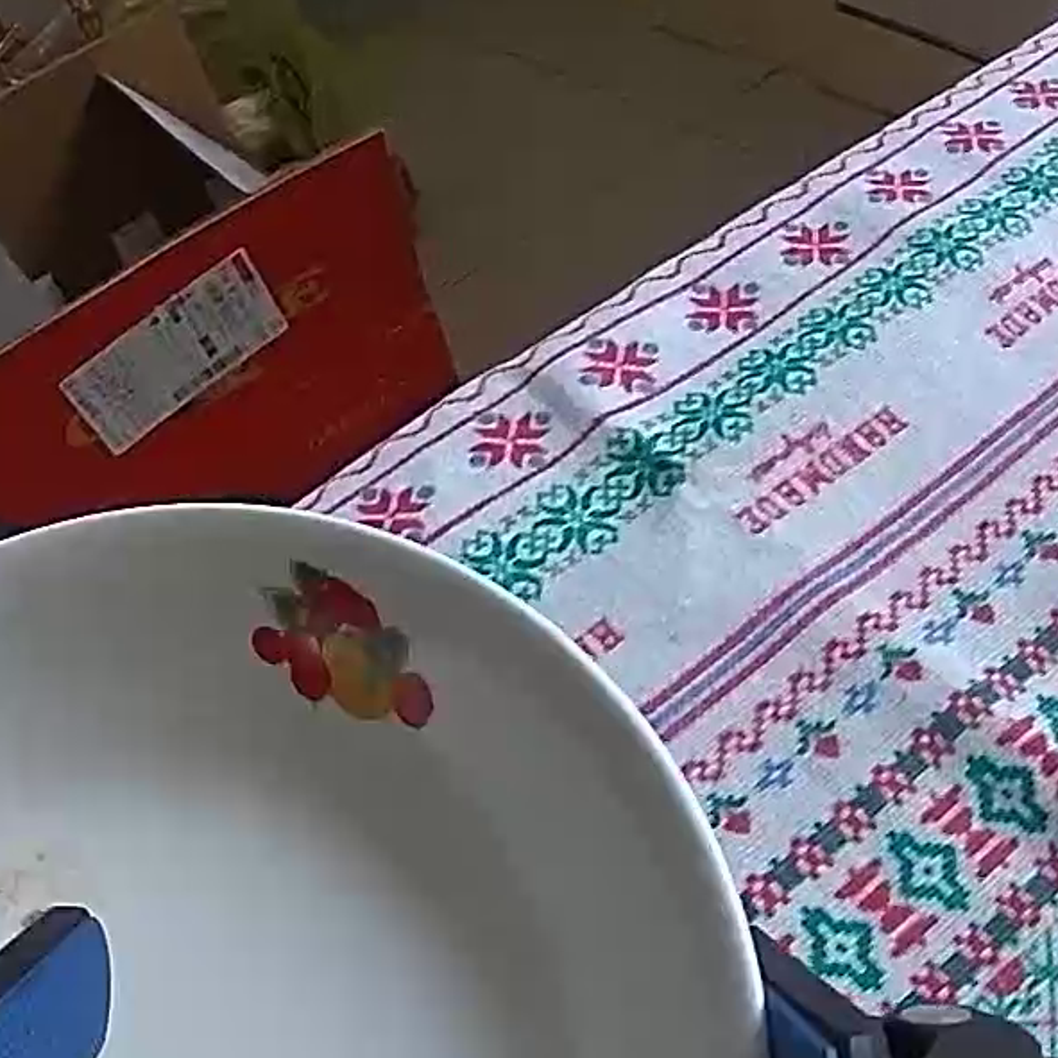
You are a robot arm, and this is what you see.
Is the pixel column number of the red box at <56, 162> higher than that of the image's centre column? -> no
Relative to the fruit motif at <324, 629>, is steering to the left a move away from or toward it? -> toward
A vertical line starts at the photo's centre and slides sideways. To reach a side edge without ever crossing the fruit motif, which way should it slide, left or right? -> right
